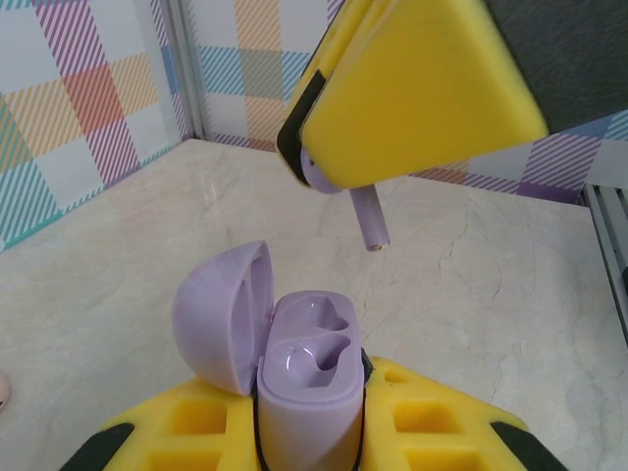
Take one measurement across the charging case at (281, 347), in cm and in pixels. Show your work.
Actual size ~ 4.3 cm
Edge pixels: (212, 260), (358, 445)
Size in pixels = sqrt((358 - 212)**2 + (445 - 260)**2) = 236 px
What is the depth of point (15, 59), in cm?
49.8
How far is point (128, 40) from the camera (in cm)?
64.7
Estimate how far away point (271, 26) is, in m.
0.672
